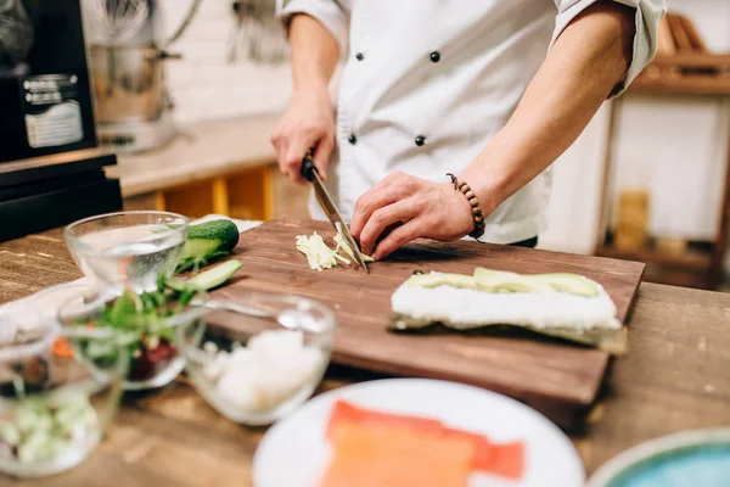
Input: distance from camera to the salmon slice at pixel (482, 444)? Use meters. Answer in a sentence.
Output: In this image, the depth of the salmon slice at pixel (482, 444) is roughly 0.659m.
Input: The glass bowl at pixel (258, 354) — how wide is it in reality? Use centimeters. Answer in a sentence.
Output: A gripper closing on the glass bowl at pixel (258, 354) needs an opening of about 10.5cm.
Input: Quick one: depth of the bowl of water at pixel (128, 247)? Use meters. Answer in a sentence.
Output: The bowl of water at pixel (128, 247) is at a depth of 0.878m.
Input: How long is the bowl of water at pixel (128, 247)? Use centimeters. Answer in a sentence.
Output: The object referred to as the bowl of water at pixel (128, 247) is roughly 10.1cm long.
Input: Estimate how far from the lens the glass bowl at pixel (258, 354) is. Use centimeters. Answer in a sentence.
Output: The camera is separated from the glass bowl at pixel (258, 354) by 69.9cm.
